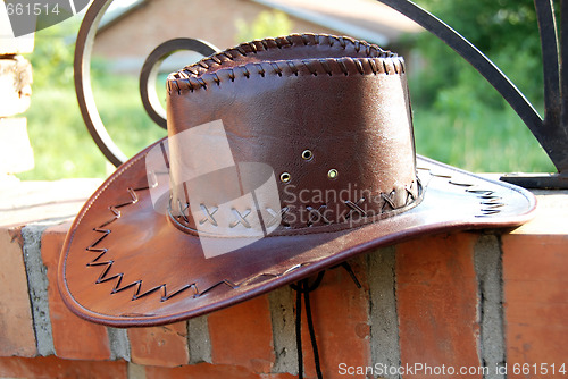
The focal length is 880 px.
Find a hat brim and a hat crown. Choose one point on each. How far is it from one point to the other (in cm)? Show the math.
Hat brim: pixel (194, 285), depth ≈ 61.3 cm
Hat crown: pixel (294, 136), depth ≈ 63.8 cm
Difference in the image plane ≈ 12.6 cm
Depth difference = 63.8 - 61.3 = 2.5 cm
Straight-line distance = √(difference in the image plane² + depth difference²) = √(12.6² + 2.5²) = 12.8 cm
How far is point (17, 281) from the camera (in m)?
0.773
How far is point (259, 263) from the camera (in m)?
0.619
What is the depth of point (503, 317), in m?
0.665
